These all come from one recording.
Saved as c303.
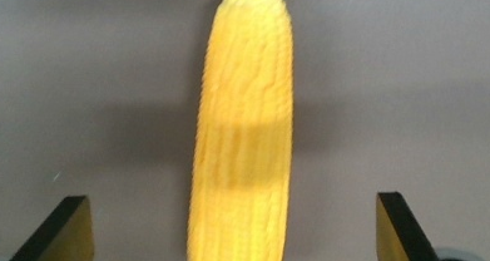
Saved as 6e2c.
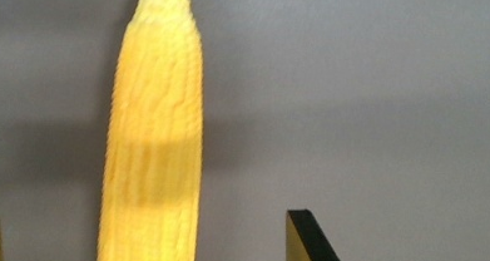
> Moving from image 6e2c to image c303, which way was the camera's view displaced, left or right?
left
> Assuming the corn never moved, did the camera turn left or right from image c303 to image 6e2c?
right
